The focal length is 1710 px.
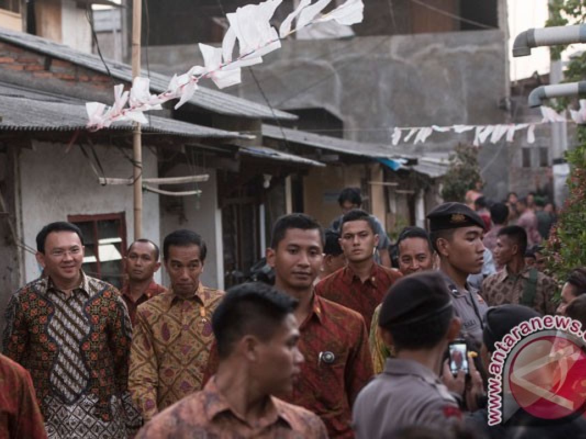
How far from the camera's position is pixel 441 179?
50.8m

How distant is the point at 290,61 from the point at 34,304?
4392cm

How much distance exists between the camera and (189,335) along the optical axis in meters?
10.7

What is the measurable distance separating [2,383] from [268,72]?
47.1 m

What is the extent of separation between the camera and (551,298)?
14.3m

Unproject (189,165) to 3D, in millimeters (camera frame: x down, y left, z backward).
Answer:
(-738, 1416, -23347)

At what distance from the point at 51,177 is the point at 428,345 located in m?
13.0

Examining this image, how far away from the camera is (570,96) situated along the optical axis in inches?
565

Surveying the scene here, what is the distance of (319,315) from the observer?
857 cm

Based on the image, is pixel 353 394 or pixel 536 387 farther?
pixel 353 394

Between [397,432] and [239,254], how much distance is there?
81.1 feet

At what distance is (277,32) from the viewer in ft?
51.8

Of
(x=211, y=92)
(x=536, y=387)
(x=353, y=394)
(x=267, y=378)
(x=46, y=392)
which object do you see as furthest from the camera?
(x=211, y=92)

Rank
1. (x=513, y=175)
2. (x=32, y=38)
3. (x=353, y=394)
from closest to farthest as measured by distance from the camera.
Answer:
1. (x=353, y=394)
2. (x=32, y=38)
3. (x=513, y=175)

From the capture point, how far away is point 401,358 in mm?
6083

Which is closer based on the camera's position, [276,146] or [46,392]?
[46,392]

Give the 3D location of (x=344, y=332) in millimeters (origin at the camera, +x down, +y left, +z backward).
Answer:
(569, -259, -8583)

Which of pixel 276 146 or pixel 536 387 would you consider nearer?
pixel 536 387

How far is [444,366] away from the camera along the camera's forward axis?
22.8 ft

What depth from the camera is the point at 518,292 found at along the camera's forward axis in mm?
14756

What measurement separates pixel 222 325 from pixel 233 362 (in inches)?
7.5

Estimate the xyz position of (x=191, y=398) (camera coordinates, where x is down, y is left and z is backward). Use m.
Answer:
(0.60, 0.34, -5.79)

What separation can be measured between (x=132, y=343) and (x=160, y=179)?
28.7ft
